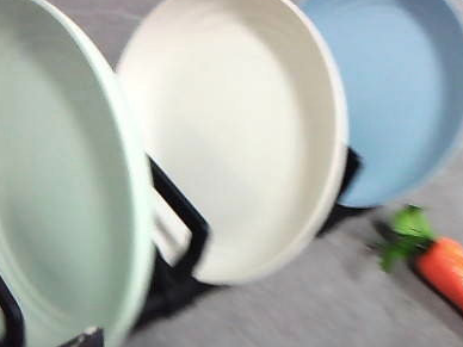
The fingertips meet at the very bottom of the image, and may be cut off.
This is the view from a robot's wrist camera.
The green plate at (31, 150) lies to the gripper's left.
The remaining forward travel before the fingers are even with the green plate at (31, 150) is 8 inches.
